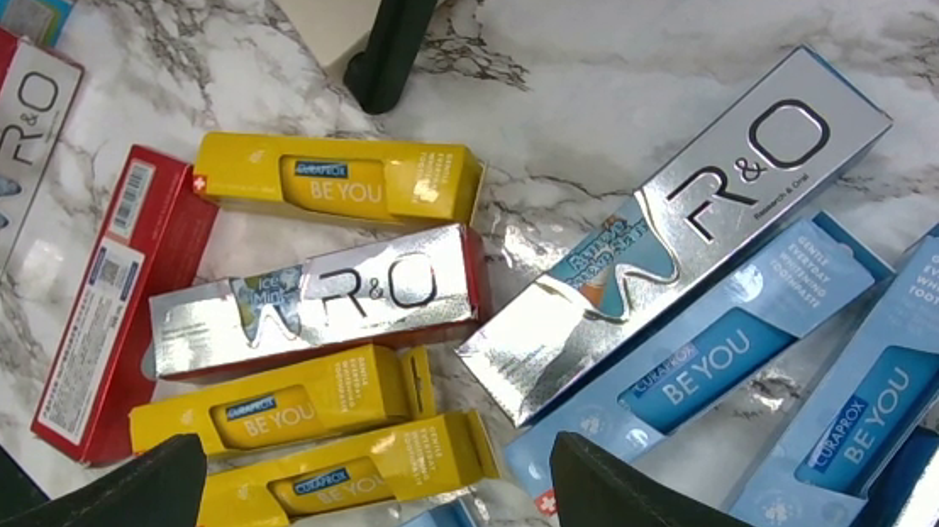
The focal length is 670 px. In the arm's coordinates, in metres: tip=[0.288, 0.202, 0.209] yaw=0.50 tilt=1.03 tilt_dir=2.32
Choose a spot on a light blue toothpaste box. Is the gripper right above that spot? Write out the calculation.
Light blue toothpaste box: at (812, 271)
Going straight down, the gripper lands at: (525, 438)
Gap right in the picture: about 0.116 m
Gap up in the picture: about 0.063 m
Picture right, in the arm's axes = (cos(yaw), sin(yaw)) = (cos(0.50), sin(0.50)) = (0.878, 0.479)
Picture up, in the arm's axes = (-sin(yaw), cos(yaw)) = (-0.479, 0.878)
Move = gap right * picture right + gap up * picture up = 0.116 * (0.878, 0.479) + 0.063 * (-0.479, 0.878) = (0.072, 0.111) m
New position = tip + move = (0.288, 0.202) + (0.072, 0.111) = (0.360, 0.313) m
Distance to move = sqrt(0.072^2 + 0.111^2) = 0.132 m
Lined up (within 0.02 m)? 0.132 >= 0.02, so no
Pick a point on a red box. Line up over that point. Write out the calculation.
Red box: at (156, 226)
Going straight down, the gripper lands at: (525, 438)
Gap right in the picture: about -0.205 m
Gap up in the picture: about 0.122 m
Picture right, in the arm's axes = (cos(yaw), sin(yaw)) = (cos(0.50), sin(0.50)) = (0.878, 0.479)
Picture up, in the arm's axes = (-sin(yaw), cos(yaw)) = (-0.479, 0.878)
Move = gap right * picture right + gap up * picture up = -0.205 * (0.878, 0.479) + 0.122 * (-0.479, 0.878) = (-0.238, 0.009) m
New position = tip + move = (0.288, 0.202) + (-0.238, 0.009) = (0.050, 0.211) m
Distance to move = sqrt((-0.238)^2 + 0.009^2) = 0.238 m
Already lined up (within 0.02 m)? 0.238 >= 0.02, so no
